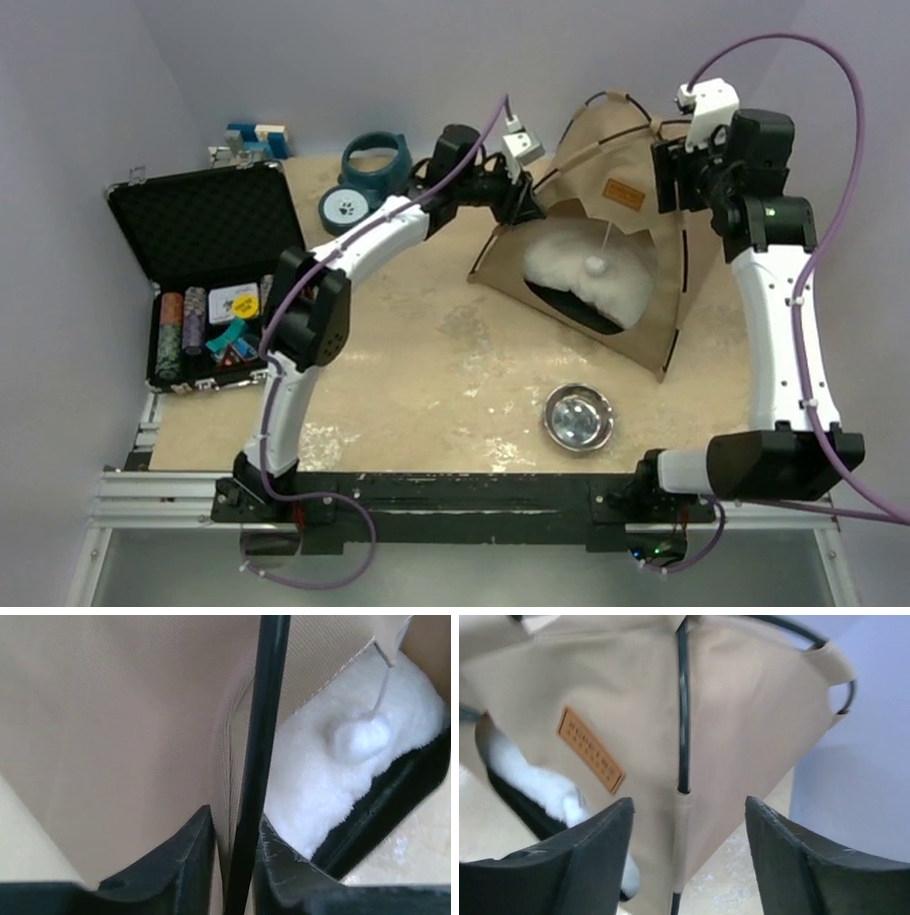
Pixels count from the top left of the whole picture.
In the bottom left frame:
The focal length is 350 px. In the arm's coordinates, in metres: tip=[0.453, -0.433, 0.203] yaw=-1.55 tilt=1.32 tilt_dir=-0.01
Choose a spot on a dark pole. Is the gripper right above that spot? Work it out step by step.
Dark pole: pixel (258, 762)
Spot straight below the gripper: (231, 814)
Error right in the image ~ 0.002 m
Error up in the image ~ -0.007 m, ignoring height (the point only appears above the landing spot because of the viewpoint)
Image right, in the arm's axes = (cos(yaw), sin(yaw)) = (cos(-1.55), sin(-1.55)) = (0.021, -1.000)
Image up, in the arm's axes = (-sin(yaw), cos(yaw)) = (1.000, 0.021)
Move = error right * image right + error up * image up = 0.002 * (0.021, -1.000) + (-0.007) * (1.000, 0.021) = (-0.007, -0.002) m
Goal = tip + move = (0.453, -0.433) + (-0.007, -0.002) = (0.446, -0.435) m
Distance to move = sqrt((-0.007)**2 + (-0.002)**2) = 0.007 m
Lined up (within 0.02 m)? 0.007 < 0.02, so yes
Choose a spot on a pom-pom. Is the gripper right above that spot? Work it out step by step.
Pom-pom: pixel (359, 738)
Spot straight below the gripper: (231, 814)
Error right in the image ~ 0.089 m
Error up in the image ~ 0.073 m
Image right, in the arm's axes = (cos(yaw), sin(yaw)) = (cos(-1.55), sin(-1.55)) = (0.021, -1.000)
Image up, in the arm's axes = (-sin(yaw), cos(yaw)) = (1.000, 0.021)
Move = error right * image right + error up * image up = 0.089 * (0.021, -1.000) + 0.073 * (1.000, 0.021) = (0.075, -0.087) m
Goal = tip + move = (0.453, -0.433) + (0.075, -0.087) = (0.528, -0.520) m
Distance to move = sqrt(0.075**2 + (-0.087)**2) = 0.115 m
Lined up (within 0.02 m)? 0.115 >= 0.02, so no
